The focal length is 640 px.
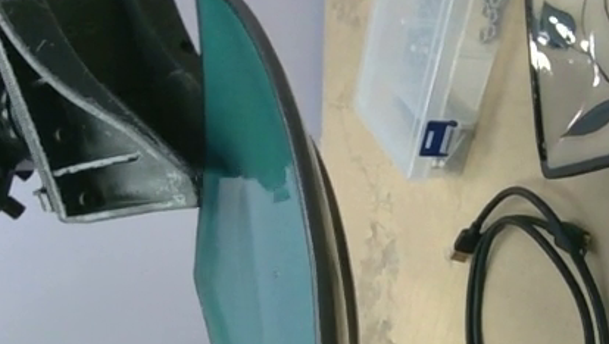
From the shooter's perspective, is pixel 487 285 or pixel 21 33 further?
pixel 487 285

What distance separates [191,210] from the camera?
80.8 centimetres

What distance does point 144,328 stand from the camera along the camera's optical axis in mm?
817

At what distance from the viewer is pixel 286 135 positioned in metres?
0.159

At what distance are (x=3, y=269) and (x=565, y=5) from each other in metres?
0.688

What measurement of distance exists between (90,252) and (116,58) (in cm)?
53.8

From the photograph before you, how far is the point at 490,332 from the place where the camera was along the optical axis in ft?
1.438

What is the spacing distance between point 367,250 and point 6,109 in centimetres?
40.4

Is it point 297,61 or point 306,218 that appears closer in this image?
point 306,218

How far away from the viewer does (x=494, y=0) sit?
40.3cm

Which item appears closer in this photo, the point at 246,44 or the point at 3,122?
the point at 246,44

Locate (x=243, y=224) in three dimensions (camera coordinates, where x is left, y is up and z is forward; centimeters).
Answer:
(2.0, -1.8, 21.5)

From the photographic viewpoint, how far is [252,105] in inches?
7.45

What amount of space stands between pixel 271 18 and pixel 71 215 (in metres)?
0.549

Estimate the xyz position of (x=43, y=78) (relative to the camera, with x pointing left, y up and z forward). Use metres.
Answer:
(0.108, 0.038, 0.277)

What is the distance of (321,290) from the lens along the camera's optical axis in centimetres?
13.4

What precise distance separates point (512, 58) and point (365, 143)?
271mm

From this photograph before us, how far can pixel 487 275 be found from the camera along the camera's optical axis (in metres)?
0.441

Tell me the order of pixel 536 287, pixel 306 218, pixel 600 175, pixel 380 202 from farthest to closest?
1. pixel 380 202
2. pixel 536 287
3. pixel 600 175
4. pixel 306 218

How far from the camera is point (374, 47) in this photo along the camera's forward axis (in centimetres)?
53.0

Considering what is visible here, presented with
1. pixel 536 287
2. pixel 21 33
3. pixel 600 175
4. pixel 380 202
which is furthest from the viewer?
pixel 380 202

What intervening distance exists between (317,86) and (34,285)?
421 millimetres

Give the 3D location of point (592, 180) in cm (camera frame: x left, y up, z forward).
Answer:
(-15.9, -0.4, 34.1)
